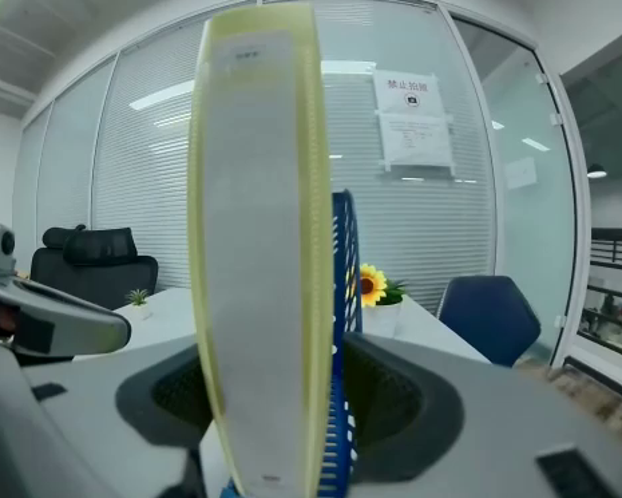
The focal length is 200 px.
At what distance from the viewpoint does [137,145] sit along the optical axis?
0.76 metres

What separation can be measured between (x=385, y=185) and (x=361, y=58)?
63.4 cm

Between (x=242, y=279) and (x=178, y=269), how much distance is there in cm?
97.2

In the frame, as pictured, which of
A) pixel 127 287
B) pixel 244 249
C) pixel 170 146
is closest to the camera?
pixel 244 249

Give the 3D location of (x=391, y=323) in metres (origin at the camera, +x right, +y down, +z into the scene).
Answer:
(0.174, 0.160, 0.417)

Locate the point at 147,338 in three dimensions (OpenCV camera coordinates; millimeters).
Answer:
(-392, 229, 382)

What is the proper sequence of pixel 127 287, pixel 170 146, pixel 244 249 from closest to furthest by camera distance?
1. pixel 244 249
2. pixel 127 287
3. pixel 170 146

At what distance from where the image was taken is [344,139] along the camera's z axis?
76.0cm

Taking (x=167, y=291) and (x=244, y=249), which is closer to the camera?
(x=244, y=249)

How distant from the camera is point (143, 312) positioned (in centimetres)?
47.2

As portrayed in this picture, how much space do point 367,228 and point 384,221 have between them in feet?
0.25

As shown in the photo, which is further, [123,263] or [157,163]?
[157,163]

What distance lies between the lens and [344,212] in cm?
29.6

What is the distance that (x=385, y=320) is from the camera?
41.3 cm

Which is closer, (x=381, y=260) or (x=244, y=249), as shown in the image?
(x=244, y=249)

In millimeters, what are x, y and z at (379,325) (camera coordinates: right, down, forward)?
(147, 164, 417)

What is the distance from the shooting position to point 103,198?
79.0cm

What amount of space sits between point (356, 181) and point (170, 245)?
2.883ft

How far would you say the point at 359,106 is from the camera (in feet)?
2.43

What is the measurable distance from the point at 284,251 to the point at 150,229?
42.55 inches

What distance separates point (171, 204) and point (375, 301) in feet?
3.02

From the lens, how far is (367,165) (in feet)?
2.52

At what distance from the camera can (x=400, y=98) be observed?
28.25 inches
